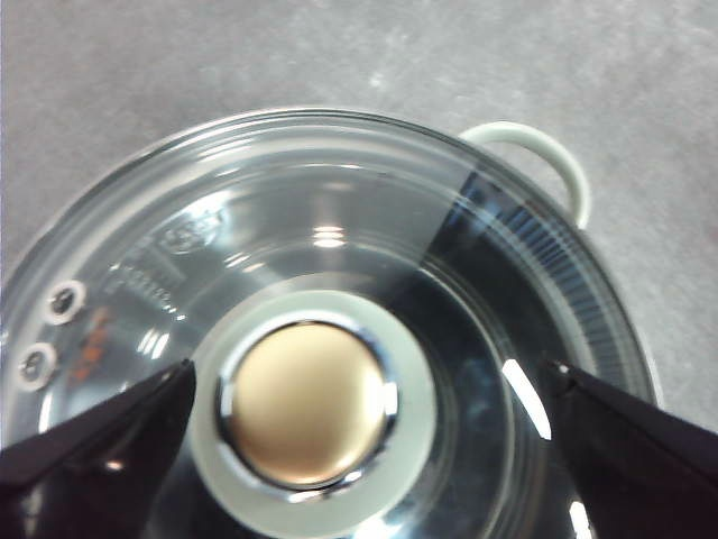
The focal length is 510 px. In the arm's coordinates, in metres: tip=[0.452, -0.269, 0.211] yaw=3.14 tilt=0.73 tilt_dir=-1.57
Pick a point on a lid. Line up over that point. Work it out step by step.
Lid: pixel (260, 227)
Where the gripper would land: (367, 373)
Gap right in the image ~ -0.047 m
Gap up in the image ~ 0.077 m
Image right, in the arm's axes = (cos(yaw), sin(yaw)) = (cos(3.14), sin(3.14)) = (-1.000, 0.002)
Image up, in the arm's axes = (-sin(yaw), cos(yaw)) = (-0.002, -1.000)
Move = gap right * image right + gap up * image up = -0.047 * (-1.000, 0.002) + 0.077 * (-0.002, -1.000) = (0.047, -0.077) m
Target = tip + move = (0.452, -0.269) + (0.047, -0.077) = (0.499, -0.346) m
Distance to move = sqrt(0.047**2 + (-0.077)**2) = 0.090 m
Already lined up (within 0.02 m)? 0.090 >= 0.02, so no
